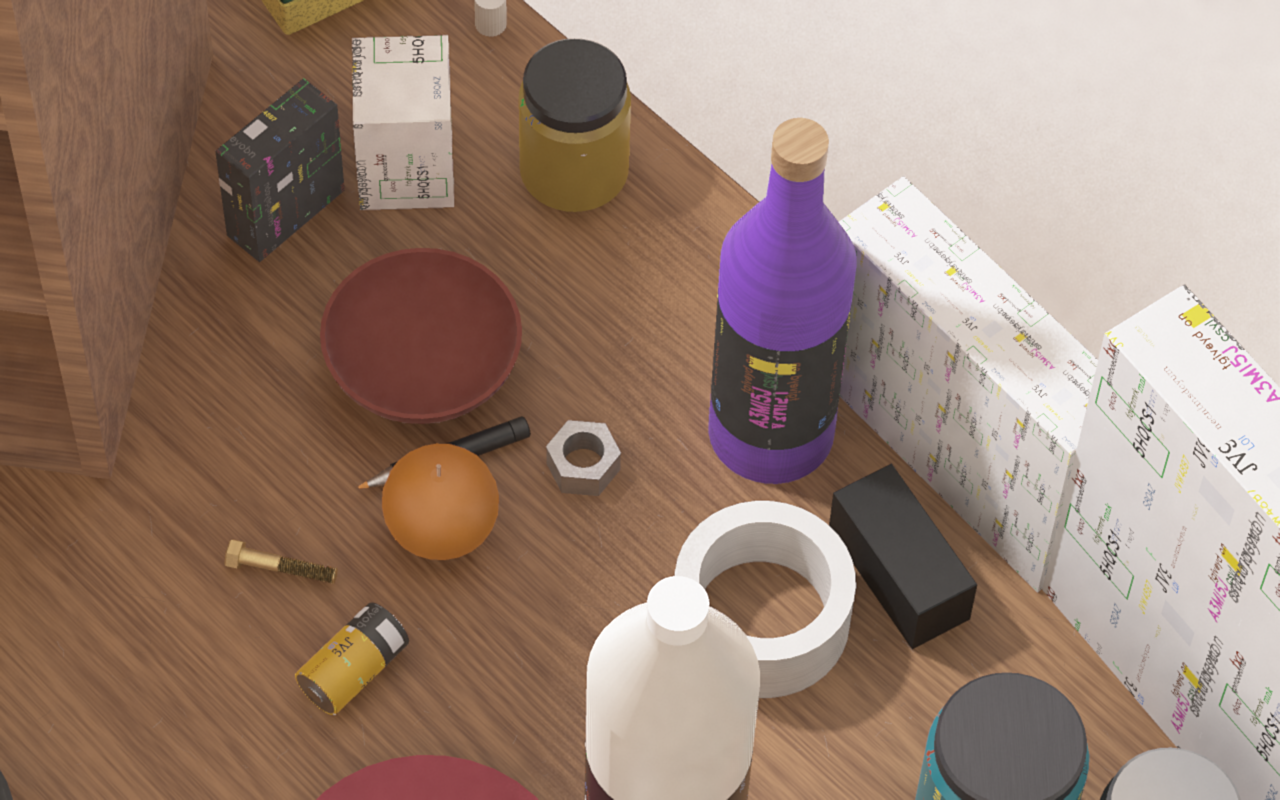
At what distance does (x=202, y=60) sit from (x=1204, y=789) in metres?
0.792

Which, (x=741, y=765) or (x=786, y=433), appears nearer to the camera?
(x=741, y=765)

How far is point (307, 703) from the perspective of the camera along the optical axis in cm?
209.9

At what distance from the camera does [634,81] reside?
3.138 m

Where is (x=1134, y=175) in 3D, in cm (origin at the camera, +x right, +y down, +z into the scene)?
(41.9, -19.0, 309.9)

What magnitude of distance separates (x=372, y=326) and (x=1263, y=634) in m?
0.599

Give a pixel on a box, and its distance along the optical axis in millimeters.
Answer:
(902, 556), 2106 millimeters

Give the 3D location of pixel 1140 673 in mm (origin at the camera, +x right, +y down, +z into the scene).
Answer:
(286, 156, 2086)

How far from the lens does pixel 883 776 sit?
208.2 centimetres

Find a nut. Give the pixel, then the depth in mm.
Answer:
(588, 440), 2180 mm

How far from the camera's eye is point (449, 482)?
2.104 m

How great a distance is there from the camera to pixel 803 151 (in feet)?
6.360

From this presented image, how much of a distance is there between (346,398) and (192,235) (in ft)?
0.504

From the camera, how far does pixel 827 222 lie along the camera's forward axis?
2002mm

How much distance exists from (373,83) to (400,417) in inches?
8.25

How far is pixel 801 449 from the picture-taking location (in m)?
2.152

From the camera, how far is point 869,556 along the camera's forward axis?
211.9cm

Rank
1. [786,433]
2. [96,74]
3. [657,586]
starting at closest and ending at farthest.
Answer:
[657,586] < [96,74] < [786,433]

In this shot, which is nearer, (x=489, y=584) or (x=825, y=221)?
(x=825, y=221)
